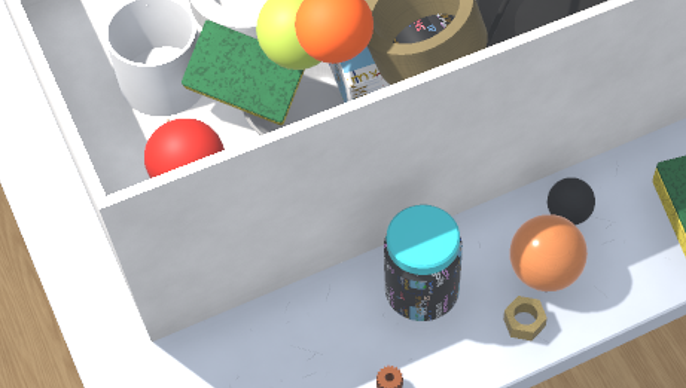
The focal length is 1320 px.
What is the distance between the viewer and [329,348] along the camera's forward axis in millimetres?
1127

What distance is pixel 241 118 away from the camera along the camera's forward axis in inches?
49.30

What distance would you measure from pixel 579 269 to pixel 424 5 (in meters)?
0.264

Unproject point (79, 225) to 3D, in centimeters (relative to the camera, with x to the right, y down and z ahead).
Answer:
(-23.4, 2.8, 120.2)

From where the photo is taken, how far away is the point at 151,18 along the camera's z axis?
4.126ft

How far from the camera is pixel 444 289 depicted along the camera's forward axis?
3.574 ft

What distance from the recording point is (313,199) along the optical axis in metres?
1.065

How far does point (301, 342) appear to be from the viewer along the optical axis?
3.711 ft

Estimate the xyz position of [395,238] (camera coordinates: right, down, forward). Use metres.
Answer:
(0.042, 0.036, 1.068)

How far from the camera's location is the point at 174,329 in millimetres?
1137

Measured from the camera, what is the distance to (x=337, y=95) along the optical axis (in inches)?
49.47

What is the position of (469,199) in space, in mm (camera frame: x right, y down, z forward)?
(113, 5, 1180)

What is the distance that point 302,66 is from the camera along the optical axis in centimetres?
112.9
